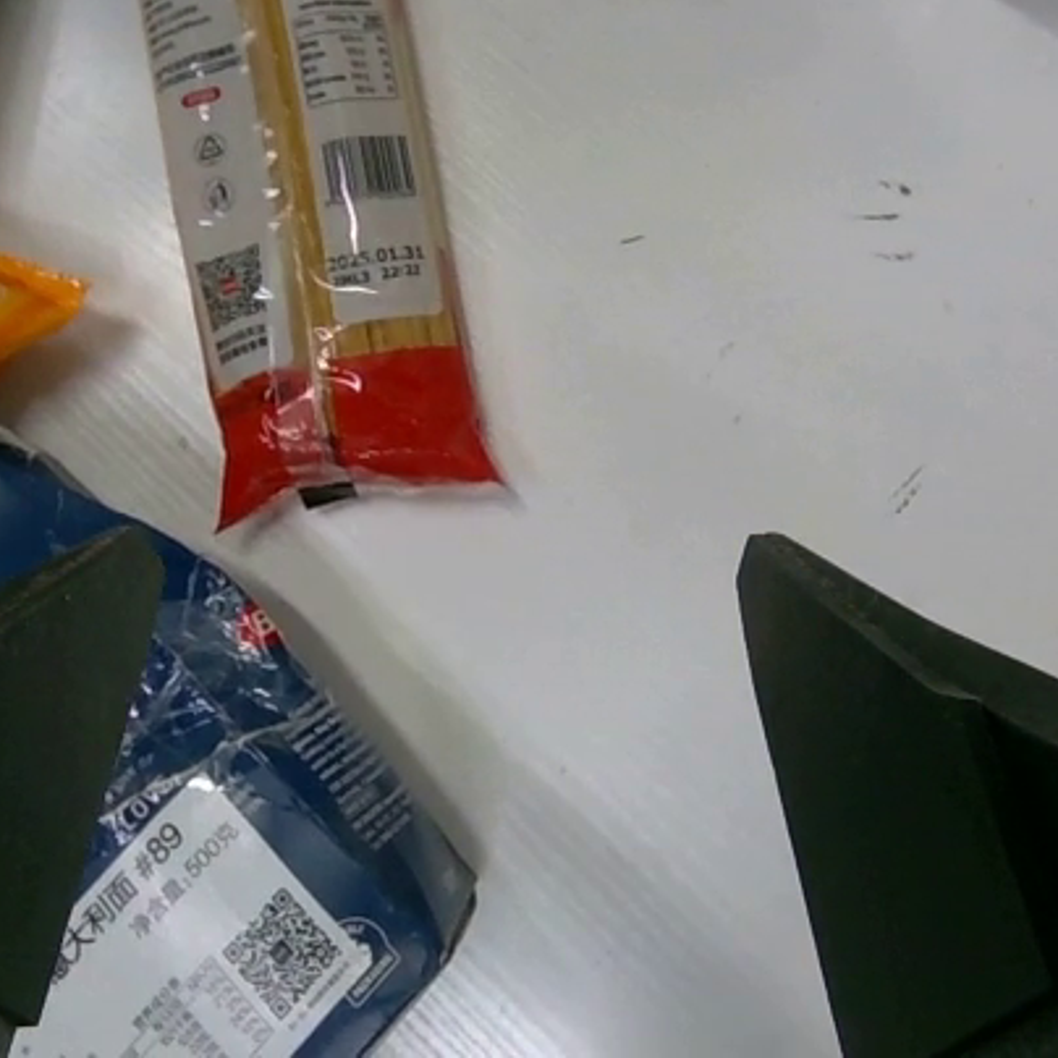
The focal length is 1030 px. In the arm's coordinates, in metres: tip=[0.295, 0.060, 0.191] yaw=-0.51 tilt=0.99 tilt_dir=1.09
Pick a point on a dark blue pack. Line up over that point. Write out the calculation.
Dark blue pack: at (271, 907)
Spot straight below the gripper: (491, 552)
Error right in the image ≈ -0.051 m
Error up in the image ≈ -0.087 m
Image right, in the arm's axes = (cos(yaw), sin(yaw)) = (cos(-0.51), sin(-0.51)) = (0.873, -0.488)
Image up, in the arm's axes = (-sin(yaw), cos(yaw)) = (0.488, 0.873)
Move = error right * image right + error up * image up = -0.051 * (0.873, -0.488) + (-0.087) * (0.488, 0.873) = (-0.087, -0.051) m
Goal = tip + move = (0.295, 0.060) + (-0.087, -0.051) = (0.208, 0.009) m
Distance to move = sqrt((-0.087)^2 + (-0.051)^2) = 0.101 m
Lined up before moving (within 0.02 m)? 0.101 >= 0.02, so no
